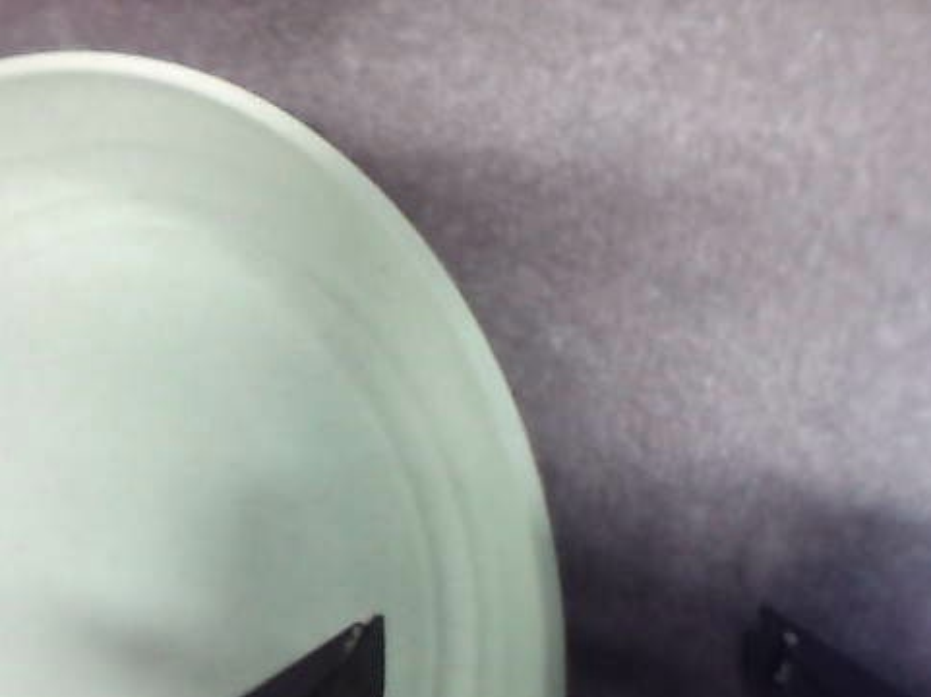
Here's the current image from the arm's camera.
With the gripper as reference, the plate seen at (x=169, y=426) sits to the left.
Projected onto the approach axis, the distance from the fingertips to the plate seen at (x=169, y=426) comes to 4.5 centimetres.
